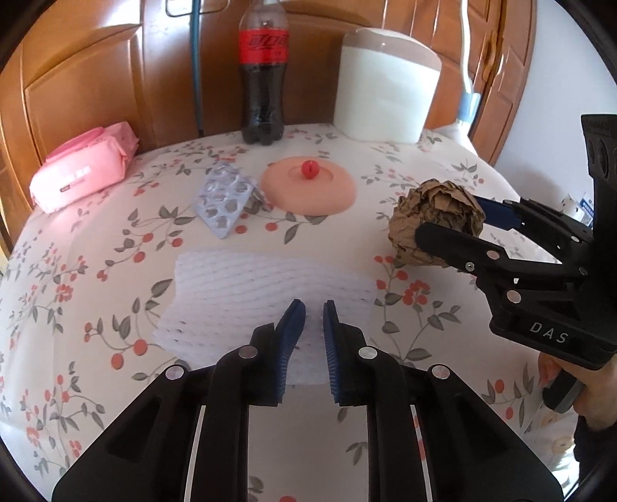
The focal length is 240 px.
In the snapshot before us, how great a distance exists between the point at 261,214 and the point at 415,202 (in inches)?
5.10

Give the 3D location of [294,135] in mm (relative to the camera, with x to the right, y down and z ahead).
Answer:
(-18, -177, 330)

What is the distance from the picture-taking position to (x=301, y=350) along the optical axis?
129mm

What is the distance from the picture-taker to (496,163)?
0.81 meters

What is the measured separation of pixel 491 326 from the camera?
0.08 m

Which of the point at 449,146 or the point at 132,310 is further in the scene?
the point at 449,146

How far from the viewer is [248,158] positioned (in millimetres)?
273

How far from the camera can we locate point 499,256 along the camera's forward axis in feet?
0.27

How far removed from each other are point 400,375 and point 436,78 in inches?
16.70

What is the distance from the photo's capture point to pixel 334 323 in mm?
98

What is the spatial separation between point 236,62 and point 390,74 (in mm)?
224

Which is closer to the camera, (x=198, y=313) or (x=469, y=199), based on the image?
(x=469, y=199)

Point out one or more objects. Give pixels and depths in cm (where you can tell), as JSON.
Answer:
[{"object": "pink lid", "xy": [307, 190], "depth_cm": 21.7}, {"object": "white bin", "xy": [386, 85], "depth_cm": 27.1}, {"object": "pink wipes pack", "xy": [83, 166]}, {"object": "cola bottle", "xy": [263, 73], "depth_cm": 22.4}, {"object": "floral tablecloth", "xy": [96, 270]}, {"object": "foam net", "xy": [247, 282]}]

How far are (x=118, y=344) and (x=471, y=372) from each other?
0.802 ft

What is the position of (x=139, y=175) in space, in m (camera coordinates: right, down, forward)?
(-0.216, -0.099, 0.241)

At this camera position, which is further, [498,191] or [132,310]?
[498,191]

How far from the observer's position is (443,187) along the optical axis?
121 millimetres

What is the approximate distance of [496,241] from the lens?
0.22 metres
